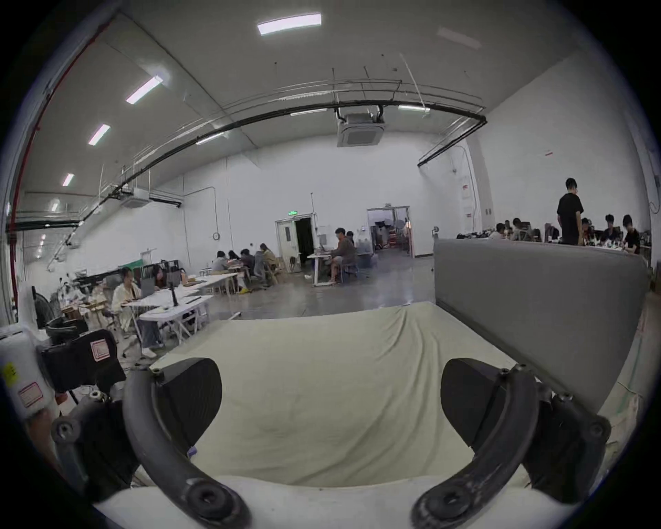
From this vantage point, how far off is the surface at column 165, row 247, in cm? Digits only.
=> 759.5
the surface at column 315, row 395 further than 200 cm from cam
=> No
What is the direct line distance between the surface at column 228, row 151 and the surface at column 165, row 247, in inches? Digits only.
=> 225.4
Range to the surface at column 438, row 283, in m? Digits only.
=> 1.387
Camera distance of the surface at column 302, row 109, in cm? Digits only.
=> 297.7
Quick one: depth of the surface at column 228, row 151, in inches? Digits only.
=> 254.9
